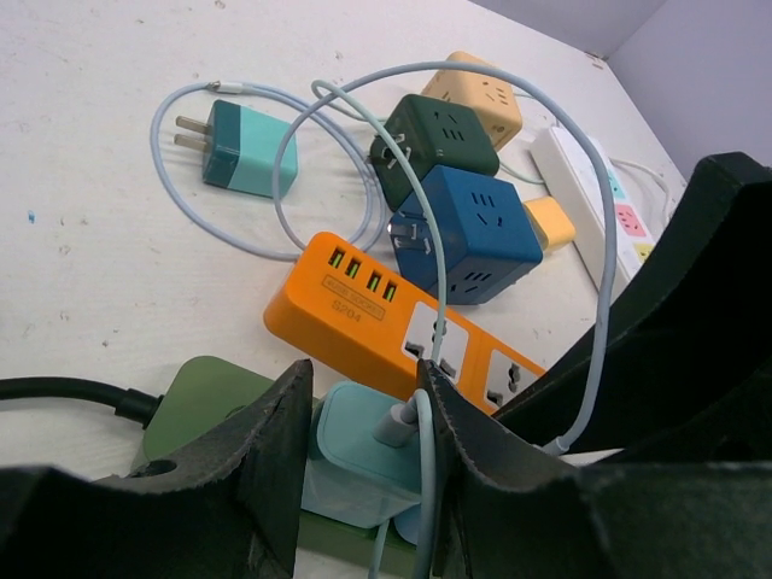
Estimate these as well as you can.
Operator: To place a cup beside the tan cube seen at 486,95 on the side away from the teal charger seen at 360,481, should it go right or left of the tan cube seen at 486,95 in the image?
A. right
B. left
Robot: A
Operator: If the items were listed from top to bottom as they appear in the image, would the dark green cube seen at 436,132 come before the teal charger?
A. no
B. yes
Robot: B
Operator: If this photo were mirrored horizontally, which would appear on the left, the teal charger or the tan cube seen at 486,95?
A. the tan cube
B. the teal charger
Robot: A
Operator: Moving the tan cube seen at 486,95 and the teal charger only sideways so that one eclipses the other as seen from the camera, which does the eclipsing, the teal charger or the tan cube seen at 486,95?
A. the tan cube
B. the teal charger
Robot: B
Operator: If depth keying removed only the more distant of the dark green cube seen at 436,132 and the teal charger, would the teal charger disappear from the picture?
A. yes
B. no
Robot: B
